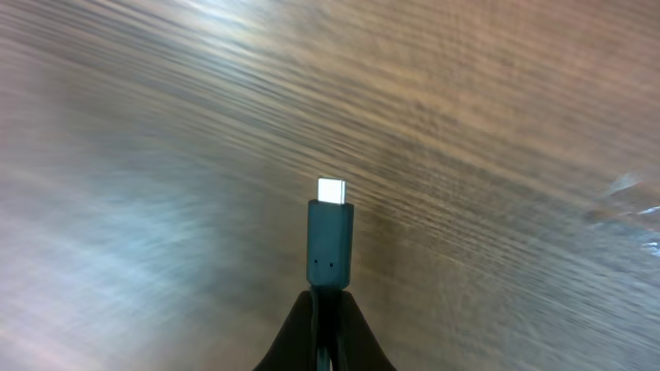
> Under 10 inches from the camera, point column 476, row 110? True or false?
true
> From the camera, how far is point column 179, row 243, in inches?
around 5 inches
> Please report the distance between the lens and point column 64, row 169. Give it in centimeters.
around 13 centimeters
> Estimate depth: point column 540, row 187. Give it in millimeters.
around 104 millimeters
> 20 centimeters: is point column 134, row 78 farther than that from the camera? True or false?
false
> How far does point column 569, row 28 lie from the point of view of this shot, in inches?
around 4 inches
